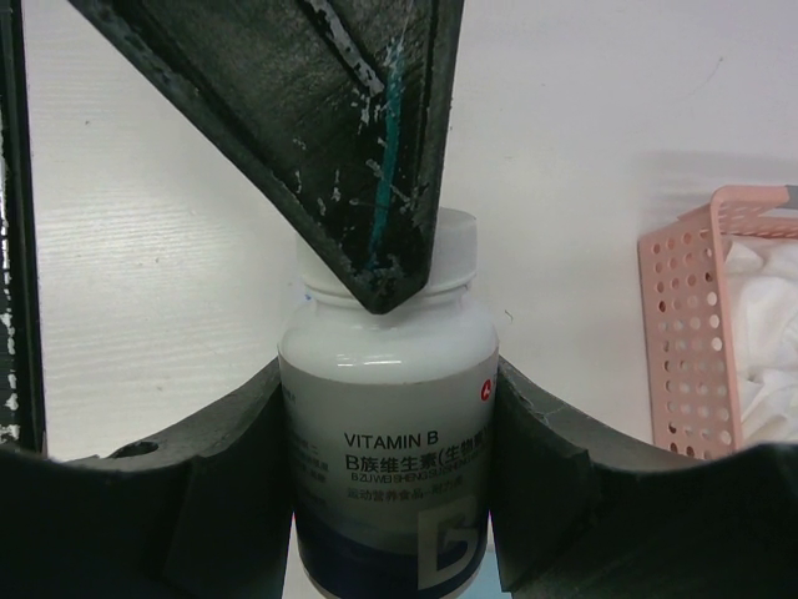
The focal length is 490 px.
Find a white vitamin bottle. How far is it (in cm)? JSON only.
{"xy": [389, 393], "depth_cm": 9.1}
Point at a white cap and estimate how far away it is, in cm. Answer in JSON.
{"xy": [453, 268], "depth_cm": 9.6}
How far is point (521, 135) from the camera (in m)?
0.38
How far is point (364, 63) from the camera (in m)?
0.07
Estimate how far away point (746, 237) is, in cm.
37.8
